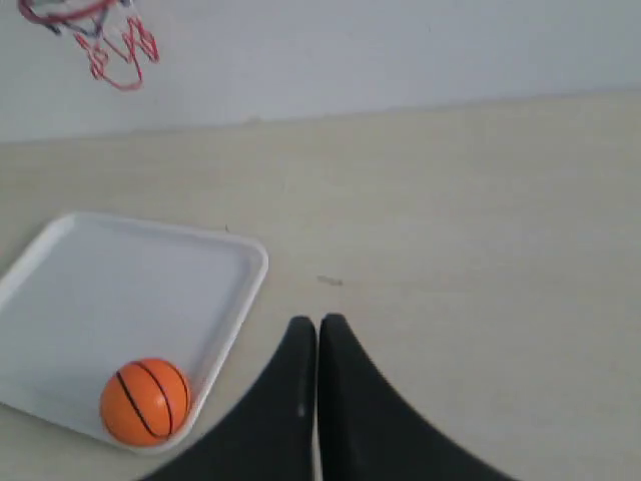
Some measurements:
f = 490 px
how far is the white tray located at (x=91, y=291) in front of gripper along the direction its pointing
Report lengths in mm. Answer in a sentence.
Counting only the direction the gripper points, the white tray located at (x=91, y=291) is ahead of the jaw tips by 318 mm.

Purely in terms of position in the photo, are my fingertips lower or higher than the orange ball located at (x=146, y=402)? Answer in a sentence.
The fingertips are higher in the photo.

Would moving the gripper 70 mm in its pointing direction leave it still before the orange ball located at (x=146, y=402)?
yep

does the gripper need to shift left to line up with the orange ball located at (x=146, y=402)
yep

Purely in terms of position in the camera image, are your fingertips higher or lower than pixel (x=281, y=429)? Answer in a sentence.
In the camera image, the fingertips appear higher than pixel (x=281, y=429).

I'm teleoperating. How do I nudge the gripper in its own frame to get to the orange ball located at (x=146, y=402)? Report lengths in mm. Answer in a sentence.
You'd move 109 mm to the left, 150 mm down and 160 mm forward.

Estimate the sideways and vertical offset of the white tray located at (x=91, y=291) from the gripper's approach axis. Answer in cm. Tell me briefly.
It's 21.1 cm to the left and 15.4 cm down.

